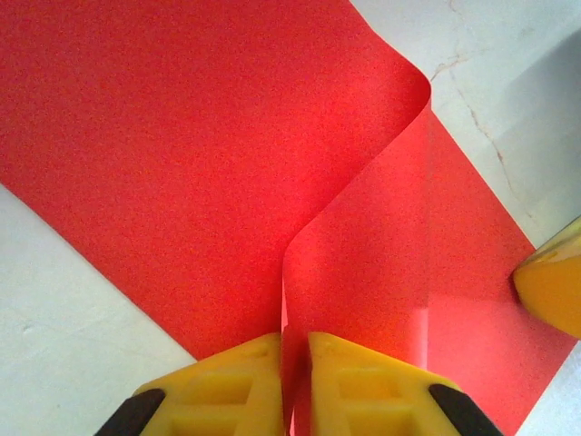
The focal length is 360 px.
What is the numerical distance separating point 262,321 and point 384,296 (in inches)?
1.37

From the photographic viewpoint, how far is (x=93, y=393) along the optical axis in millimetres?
83

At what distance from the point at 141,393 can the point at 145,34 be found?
0.081 meters

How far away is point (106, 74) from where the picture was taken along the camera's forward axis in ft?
0.278

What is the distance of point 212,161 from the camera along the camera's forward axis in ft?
0.301

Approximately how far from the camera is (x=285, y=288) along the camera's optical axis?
3.69 inches

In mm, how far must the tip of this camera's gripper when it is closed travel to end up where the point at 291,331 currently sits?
6

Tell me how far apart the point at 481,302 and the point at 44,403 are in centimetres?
12.3

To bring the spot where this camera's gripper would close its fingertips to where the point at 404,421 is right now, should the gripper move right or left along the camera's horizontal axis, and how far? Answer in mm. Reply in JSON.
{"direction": "right", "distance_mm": 17}

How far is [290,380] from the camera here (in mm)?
85

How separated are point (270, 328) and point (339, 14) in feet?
0.298

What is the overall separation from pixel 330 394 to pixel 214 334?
4.0 centimetres

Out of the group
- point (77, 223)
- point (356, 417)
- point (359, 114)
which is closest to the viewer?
point (356, 417)

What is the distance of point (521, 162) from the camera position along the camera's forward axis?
12.2 cm

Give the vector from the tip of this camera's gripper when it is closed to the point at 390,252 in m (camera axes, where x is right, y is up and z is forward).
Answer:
(0.027, 0.025, 0.008)

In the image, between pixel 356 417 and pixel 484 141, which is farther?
pixel 484 141

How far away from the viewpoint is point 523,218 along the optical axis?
0.122m

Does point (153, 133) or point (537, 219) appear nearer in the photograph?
point (153, 133)

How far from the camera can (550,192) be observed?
12.5 cm

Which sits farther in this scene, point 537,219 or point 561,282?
point 537,219

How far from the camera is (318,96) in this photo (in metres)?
0.100

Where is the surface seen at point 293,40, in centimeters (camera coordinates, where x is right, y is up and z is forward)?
(0.1, 4.9, 9.9)

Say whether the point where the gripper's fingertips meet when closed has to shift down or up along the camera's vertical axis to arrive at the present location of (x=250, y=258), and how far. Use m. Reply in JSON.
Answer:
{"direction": "up", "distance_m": 0.024}

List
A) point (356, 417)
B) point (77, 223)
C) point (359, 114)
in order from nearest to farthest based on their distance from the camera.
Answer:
1. point (356, 417)
2. point (77, 223)
3. point (359, 114)

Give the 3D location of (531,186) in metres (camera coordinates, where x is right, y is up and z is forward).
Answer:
(0.084, 0.011, 0.123)

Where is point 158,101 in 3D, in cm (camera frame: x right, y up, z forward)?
(-3.3, 2.9, 8.8)

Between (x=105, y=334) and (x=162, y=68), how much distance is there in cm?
6.6
